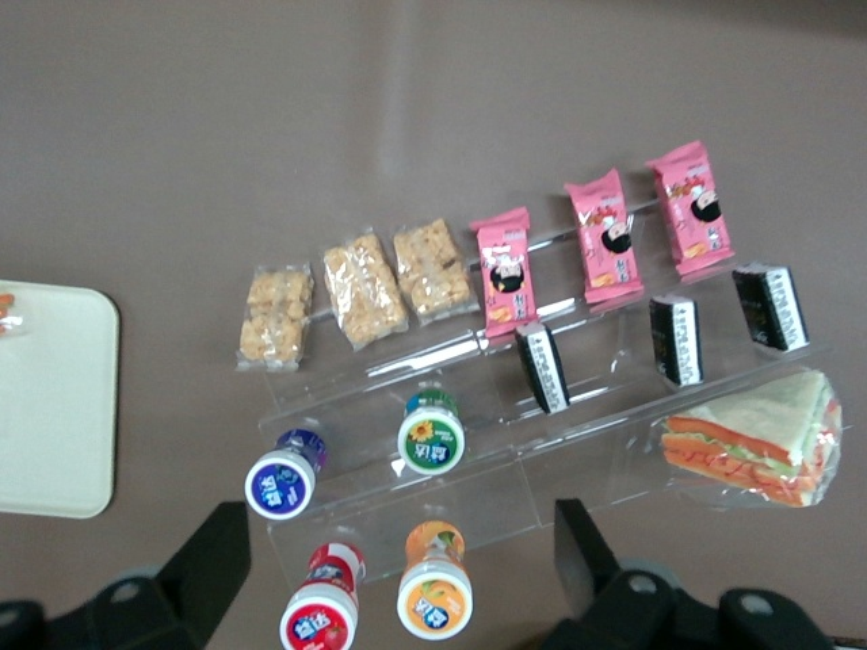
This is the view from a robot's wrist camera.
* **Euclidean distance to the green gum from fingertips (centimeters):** 28.1
